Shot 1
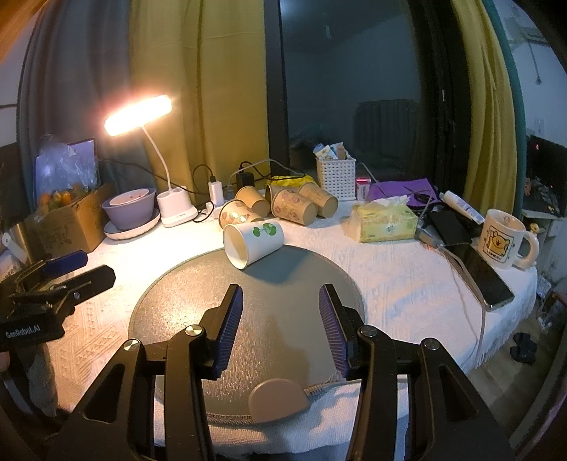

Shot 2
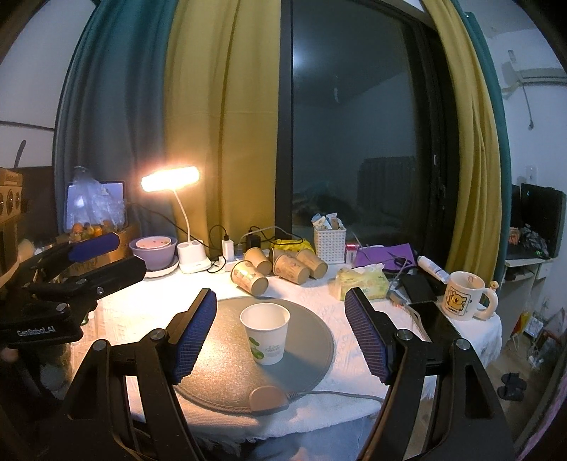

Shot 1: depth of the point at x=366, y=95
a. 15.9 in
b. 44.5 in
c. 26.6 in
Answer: c. 26.6 in
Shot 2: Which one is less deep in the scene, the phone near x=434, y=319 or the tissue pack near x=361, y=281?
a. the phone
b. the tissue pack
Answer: a. the phone
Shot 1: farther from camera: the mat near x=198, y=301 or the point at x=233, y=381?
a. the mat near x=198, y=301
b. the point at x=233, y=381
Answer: a. the mat near x=198, y=301
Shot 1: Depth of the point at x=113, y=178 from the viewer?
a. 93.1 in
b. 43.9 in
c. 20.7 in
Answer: c. 20.7 in
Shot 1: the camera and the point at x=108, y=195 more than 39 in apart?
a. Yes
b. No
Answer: b. No
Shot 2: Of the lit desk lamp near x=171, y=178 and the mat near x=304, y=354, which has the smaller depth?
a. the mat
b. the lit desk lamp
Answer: a. the mat
